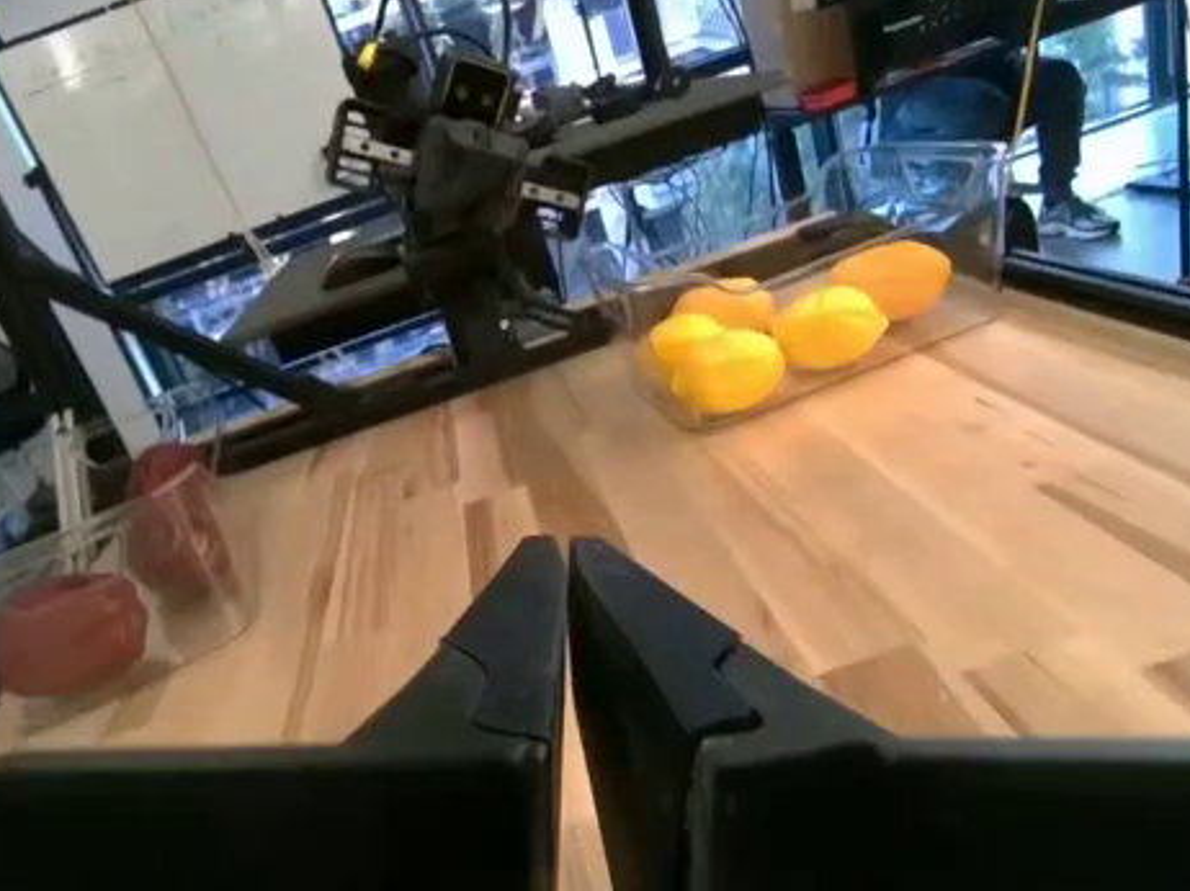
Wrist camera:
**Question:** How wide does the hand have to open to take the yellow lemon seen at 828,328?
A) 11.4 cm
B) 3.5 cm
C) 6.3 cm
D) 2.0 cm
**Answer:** C

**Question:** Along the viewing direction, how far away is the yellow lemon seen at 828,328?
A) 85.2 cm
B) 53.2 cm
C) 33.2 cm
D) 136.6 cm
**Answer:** B

